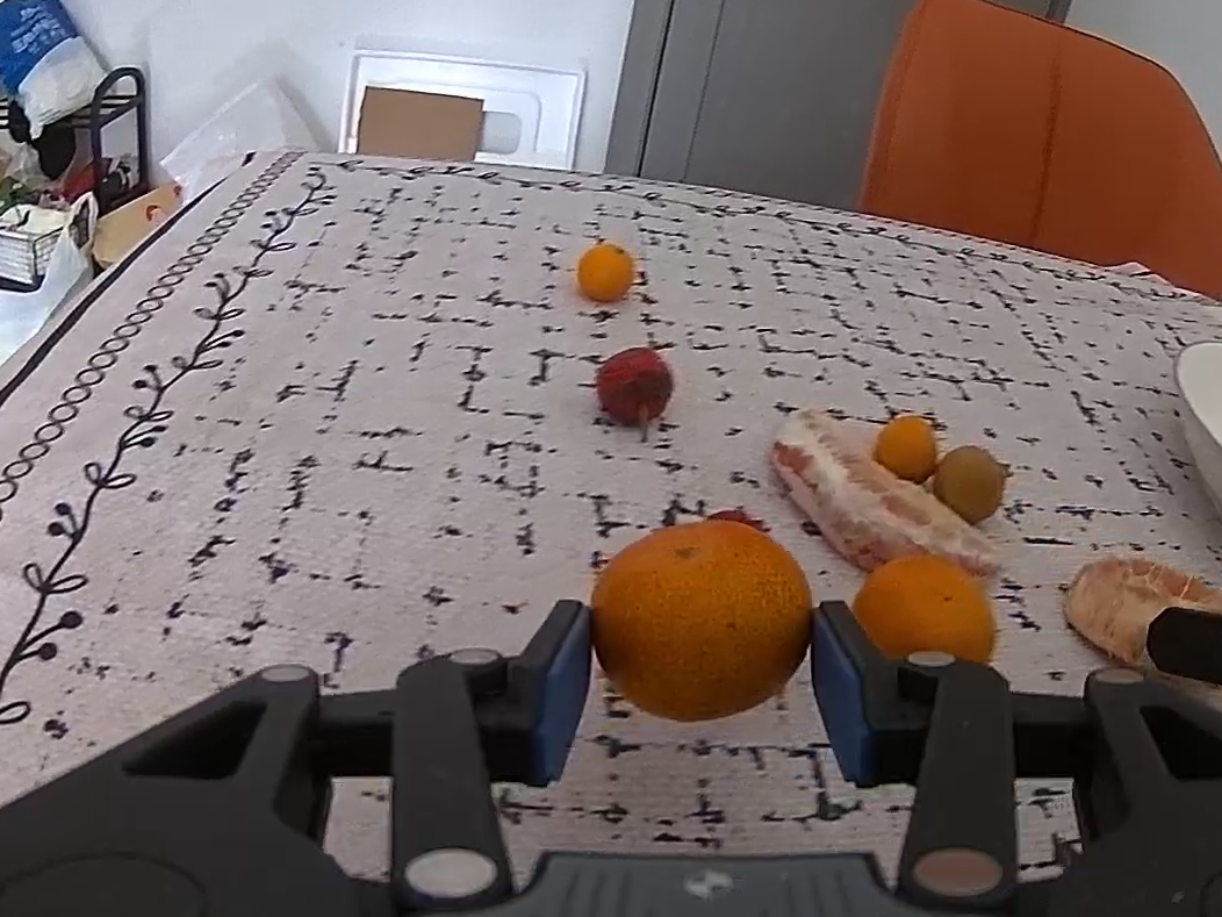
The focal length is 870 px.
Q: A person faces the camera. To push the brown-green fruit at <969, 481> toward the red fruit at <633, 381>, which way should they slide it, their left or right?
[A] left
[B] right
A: B
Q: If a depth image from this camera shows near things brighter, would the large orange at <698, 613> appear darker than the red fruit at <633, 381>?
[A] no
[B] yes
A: A
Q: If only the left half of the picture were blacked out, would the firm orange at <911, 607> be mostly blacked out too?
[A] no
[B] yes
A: A
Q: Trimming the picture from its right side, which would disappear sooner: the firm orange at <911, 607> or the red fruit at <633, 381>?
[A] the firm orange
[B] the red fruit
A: A
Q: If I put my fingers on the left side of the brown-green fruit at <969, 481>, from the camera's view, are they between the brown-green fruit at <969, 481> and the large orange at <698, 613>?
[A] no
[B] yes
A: B
